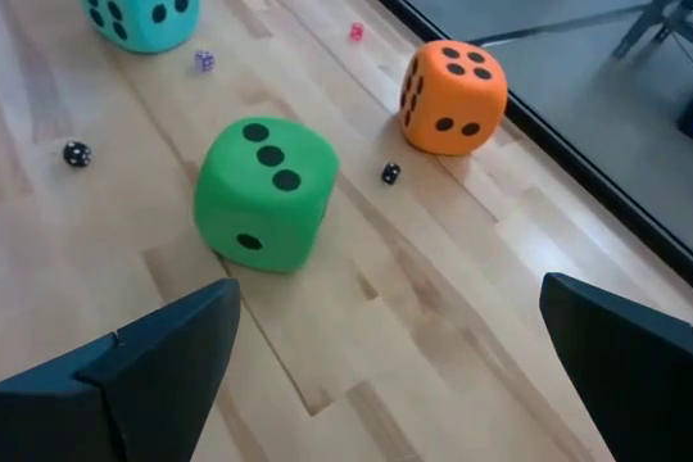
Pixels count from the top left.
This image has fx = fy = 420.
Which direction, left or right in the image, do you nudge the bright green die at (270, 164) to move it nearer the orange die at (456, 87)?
Right.
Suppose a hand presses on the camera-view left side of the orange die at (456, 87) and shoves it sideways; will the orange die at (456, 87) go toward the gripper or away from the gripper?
Away from the gripper.
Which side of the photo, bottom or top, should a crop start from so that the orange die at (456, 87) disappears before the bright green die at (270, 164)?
Top.
